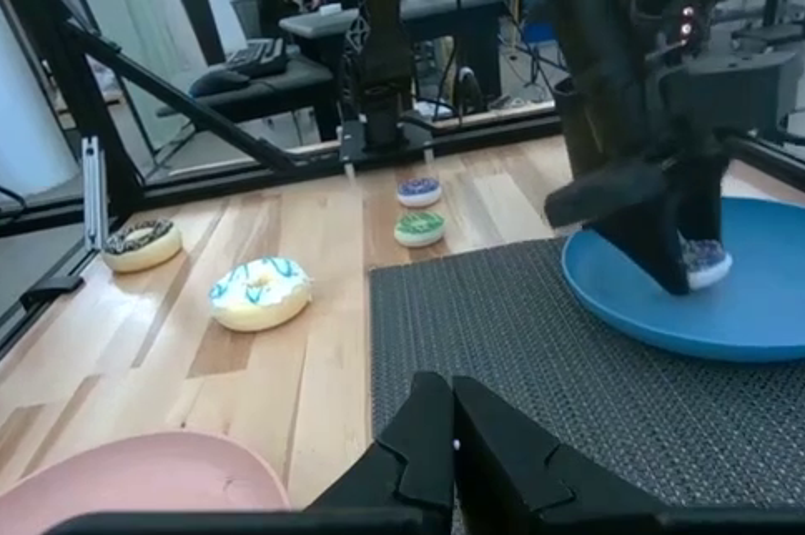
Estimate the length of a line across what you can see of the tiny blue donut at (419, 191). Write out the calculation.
True span ≈ 4.7 cm
Edge pixels: (398, 192), (441, 192)
Span in the image = 441 - 398 = 43 px
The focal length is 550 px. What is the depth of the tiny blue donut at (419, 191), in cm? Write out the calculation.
Depth = focal length * true span / span in the image = 550 * 4.7 / 43 = 60.1 cm
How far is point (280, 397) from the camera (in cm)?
36.1
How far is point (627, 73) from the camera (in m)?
0.32
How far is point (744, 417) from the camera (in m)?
0.28
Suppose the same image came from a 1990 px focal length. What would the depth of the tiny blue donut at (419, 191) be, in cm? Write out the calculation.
Depth = focal length * true span / span in the image = 1990 * 4.7 / 43 = 217.5 cm
